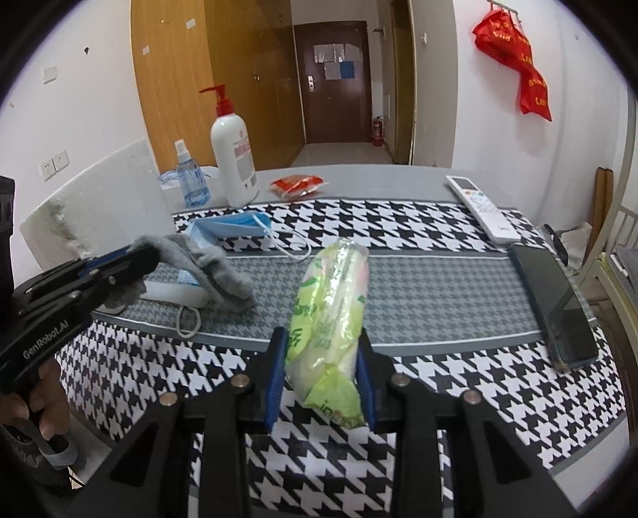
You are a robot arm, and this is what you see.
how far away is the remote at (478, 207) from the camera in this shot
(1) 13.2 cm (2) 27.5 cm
2
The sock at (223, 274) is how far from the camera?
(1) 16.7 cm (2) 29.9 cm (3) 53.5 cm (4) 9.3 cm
1
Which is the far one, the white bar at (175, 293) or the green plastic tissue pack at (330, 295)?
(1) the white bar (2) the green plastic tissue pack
1
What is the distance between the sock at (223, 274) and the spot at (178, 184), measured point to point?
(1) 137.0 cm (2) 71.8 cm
1
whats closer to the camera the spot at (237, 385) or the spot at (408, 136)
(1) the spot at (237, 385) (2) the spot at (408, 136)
1
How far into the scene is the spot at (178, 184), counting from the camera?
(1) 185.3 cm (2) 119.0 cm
2
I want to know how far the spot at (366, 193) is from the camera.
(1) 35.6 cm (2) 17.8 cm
1
